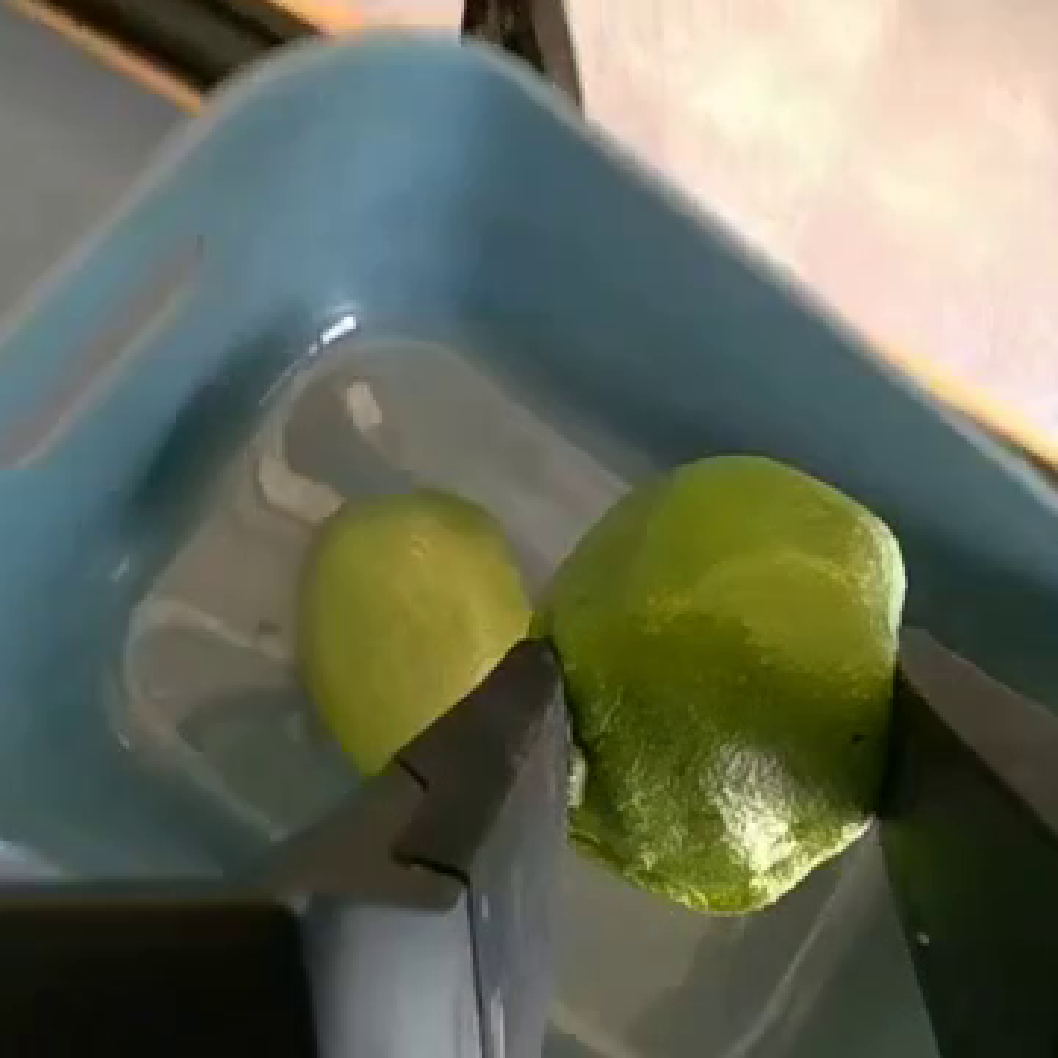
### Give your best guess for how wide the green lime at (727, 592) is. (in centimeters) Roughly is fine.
3

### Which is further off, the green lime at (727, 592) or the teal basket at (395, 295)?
teal basket

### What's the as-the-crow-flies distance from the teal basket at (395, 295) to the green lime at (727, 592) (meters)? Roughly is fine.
0.14

